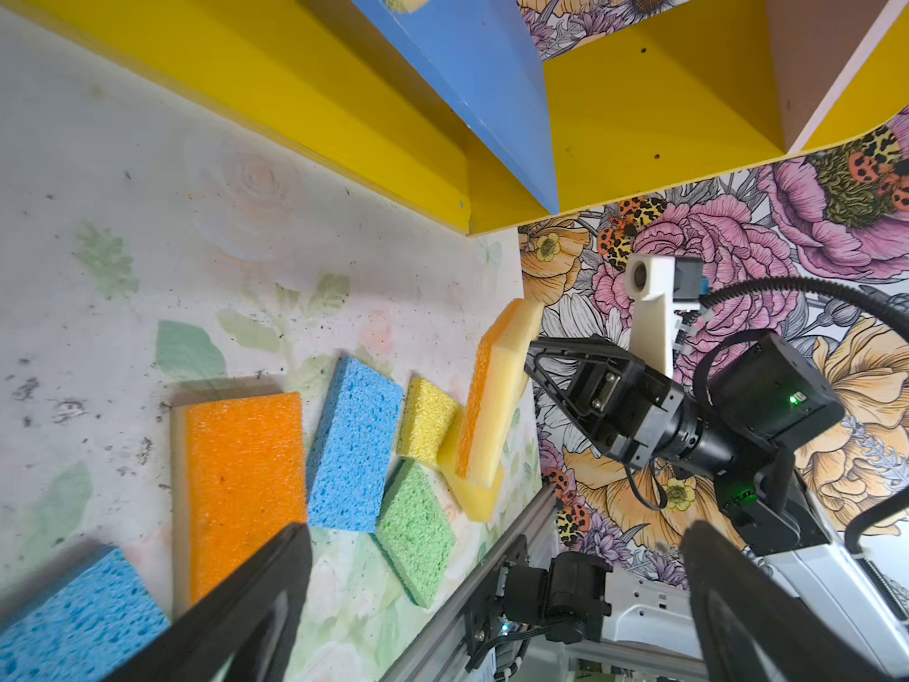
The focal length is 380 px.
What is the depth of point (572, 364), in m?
0.30
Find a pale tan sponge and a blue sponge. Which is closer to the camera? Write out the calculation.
Pale tan sponge: pixel (499, 379), depth: about 25.5 cm
Blue sponge: pixel (355, 436), depth: about 31.5 cm
Comparison: 25.5 < 31.5
Closer: pale tan sponge
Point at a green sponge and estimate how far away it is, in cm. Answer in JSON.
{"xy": [416, 536], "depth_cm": 36.7}
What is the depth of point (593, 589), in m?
0.45
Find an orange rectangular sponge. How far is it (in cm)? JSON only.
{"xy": [237, 441], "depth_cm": 22.6}
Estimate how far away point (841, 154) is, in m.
0.66
